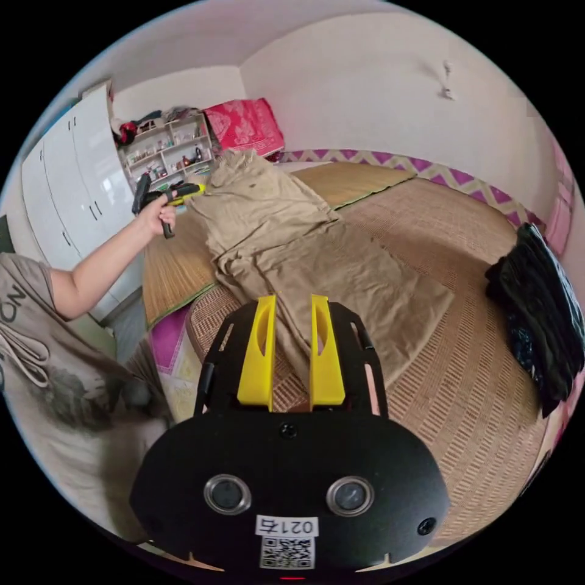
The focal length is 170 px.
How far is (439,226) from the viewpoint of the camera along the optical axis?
0.46 m

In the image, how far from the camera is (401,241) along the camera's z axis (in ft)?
1.35

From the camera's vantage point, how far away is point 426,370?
206mm

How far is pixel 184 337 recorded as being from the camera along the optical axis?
30.7 cm

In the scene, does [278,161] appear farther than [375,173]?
Yes

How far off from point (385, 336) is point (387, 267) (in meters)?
0.17

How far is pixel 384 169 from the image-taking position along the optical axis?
1105 mm

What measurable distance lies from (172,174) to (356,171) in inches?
87.57

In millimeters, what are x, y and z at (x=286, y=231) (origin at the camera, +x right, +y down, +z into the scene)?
(-23, -174, 432)

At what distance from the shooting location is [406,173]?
3.293 feet

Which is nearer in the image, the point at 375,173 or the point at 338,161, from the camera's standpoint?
the point at 375,173

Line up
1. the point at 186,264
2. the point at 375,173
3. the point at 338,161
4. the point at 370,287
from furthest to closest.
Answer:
the point at 338,161 → the point at 375,173 → the point at 186,264 → the point at 370,287

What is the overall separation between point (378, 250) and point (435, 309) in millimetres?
194

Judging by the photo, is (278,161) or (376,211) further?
(278,161)

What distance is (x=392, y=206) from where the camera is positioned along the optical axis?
22.47 inches

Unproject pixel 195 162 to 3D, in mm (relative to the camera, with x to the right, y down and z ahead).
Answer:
(-1267, -1748, 1597)

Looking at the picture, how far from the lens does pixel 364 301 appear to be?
29.7 cm

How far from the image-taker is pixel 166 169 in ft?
4.67

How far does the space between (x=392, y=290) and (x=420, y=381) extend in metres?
0.18

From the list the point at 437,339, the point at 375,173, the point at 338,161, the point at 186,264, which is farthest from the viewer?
the point at 338,161

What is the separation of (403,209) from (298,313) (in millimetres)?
632

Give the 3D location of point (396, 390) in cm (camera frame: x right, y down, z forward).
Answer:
(14.1, 12.6, 19.9)

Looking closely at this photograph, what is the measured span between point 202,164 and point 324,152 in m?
1.57
